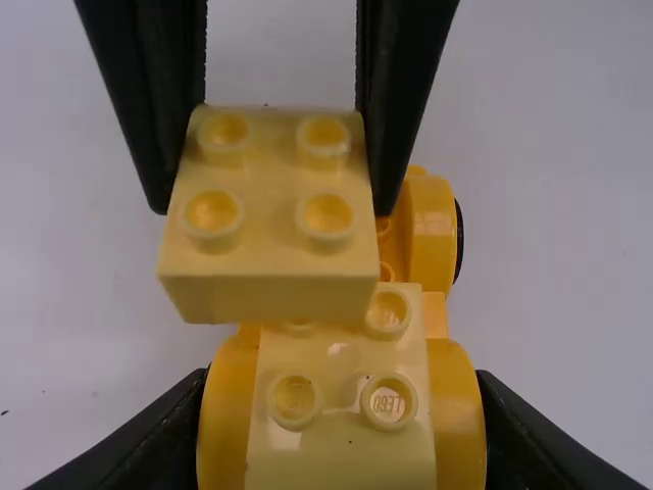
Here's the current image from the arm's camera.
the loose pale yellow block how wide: 1.3 inches.
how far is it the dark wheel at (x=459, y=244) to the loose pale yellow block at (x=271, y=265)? 2.4 inches.
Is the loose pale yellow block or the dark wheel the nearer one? The loose pale yellow block.
